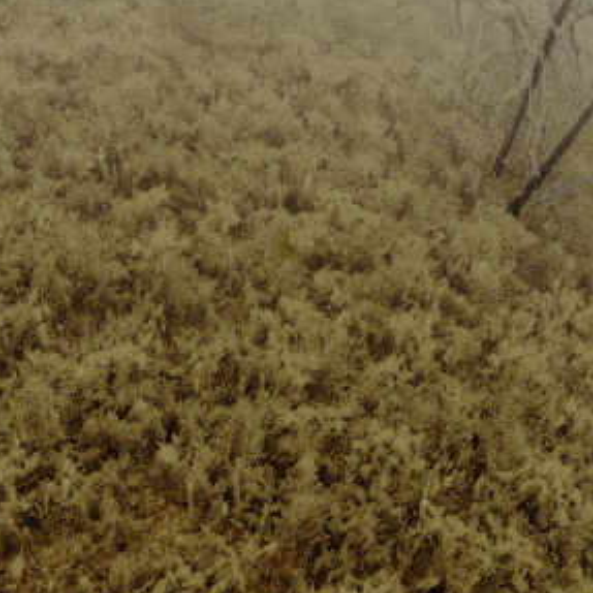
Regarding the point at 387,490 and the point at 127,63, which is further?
the point at 127,63

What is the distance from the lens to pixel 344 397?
20.1ft

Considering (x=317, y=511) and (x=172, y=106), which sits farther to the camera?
(x=172, y=106)

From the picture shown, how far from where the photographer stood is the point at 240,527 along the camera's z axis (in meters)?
5.12

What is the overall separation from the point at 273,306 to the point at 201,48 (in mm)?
4772

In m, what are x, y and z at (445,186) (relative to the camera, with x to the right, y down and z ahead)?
(2.11, -1.55, 9.16)

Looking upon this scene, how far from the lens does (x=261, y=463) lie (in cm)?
568

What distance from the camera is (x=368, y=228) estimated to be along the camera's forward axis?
7567mm

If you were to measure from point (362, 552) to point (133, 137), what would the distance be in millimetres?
5167

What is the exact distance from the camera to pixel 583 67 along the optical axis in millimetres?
13252

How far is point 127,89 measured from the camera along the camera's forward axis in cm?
839

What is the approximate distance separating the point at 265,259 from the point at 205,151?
200 centimetres

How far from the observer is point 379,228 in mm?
7726

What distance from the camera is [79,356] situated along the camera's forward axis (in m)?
5.83

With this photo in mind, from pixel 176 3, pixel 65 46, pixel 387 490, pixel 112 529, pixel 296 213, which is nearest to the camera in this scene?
pixel 112 529

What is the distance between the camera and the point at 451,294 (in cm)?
726

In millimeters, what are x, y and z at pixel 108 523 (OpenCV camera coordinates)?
(-1156, 1408, 5077)

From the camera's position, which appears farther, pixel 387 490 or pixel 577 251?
pixel 577 251

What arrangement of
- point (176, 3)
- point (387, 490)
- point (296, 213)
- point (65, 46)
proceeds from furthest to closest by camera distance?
1. point (176, 3)
2. point (65, 46)
3. point (296, 213)
4. point (387, 490)

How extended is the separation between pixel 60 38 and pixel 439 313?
613cm

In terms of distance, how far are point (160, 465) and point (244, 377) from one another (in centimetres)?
96

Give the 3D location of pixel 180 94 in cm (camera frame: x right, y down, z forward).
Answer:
(-145, -258, 847)

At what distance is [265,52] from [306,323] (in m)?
6.37
